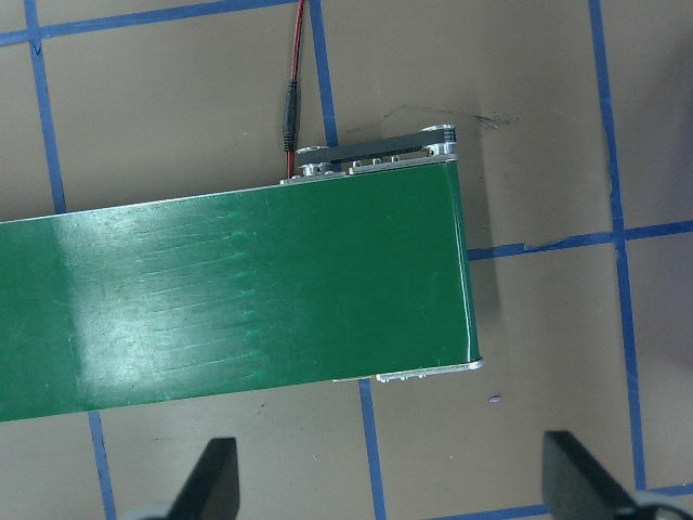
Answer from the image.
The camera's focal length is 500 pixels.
camera proximity point (267, 360) vs point (631, 366):
point (267, 360)
farther item, point (166, 211) vs point (146, 60):
point (146, 60)
depth to point (138, 177):
43.0 cm
point (672, 391) distance from viewpoint:
44.5 cm
camera depth of point (234, 146):
42.9 cm
3D distance between point (166, 211) and point (631, 366):
41.4 cm
true distance point (138, 177) to point (234, 146):
8.7 cm
